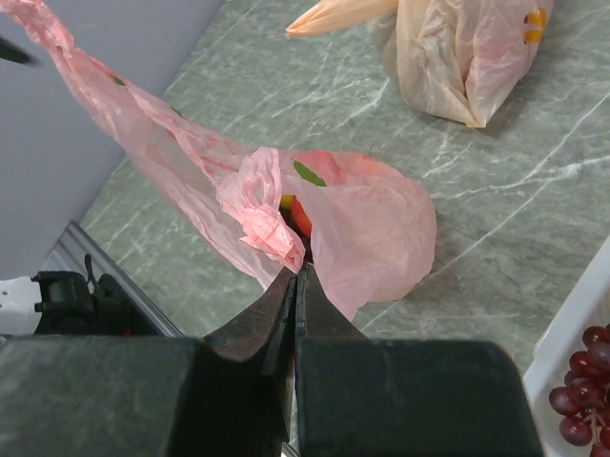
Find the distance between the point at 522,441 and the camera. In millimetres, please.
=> 28 millimetres from the camera.
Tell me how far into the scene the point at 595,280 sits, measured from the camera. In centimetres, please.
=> It's 27.7 centimetres away.
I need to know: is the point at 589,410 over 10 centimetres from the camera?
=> Yep
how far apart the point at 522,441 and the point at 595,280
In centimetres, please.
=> Somewhere around 31.7 centimetres.
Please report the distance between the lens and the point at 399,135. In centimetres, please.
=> 50.8 centimetres, roughly.
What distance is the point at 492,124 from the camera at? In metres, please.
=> That's 0.457 metres.
